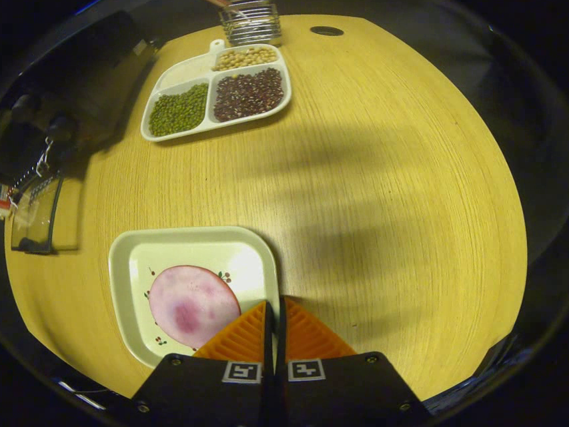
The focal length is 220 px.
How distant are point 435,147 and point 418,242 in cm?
9.8

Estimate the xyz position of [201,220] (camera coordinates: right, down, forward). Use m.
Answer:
(-0.065, 0.006, 0.162)

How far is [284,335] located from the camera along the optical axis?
9.6cm

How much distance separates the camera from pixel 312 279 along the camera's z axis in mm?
145

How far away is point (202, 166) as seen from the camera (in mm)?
170

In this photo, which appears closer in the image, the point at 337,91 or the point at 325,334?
the point at 325,334

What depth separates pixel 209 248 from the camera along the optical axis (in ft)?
0.505

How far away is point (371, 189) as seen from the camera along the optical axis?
0.503 ft

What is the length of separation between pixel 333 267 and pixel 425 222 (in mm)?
84

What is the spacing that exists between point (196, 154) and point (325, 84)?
14.8 centimetres

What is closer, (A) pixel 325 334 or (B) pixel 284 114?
(A) pixel 325 334

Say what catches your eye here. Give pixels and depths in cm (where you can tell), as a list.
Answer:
- pale square plate (175,250): 15.7 cm
- oven (69,90)
- wire holder (250,19)

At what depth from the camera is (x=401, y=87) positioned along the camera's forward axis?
16.9 cm

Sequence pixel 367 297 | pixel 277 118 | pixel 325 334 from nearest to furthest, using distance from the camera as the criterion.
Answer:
pixel 325 334 < pixel 367 297 < pixel 277 118

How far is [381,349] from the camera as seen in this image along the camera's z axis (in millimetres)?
128

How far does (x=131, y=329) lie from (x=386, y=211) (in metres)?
0.253

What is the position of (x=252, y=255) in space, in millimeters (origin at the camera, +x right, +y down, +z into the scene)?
(-23, 34, 150)

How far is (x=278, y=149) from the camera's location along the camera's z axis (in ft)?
0.546
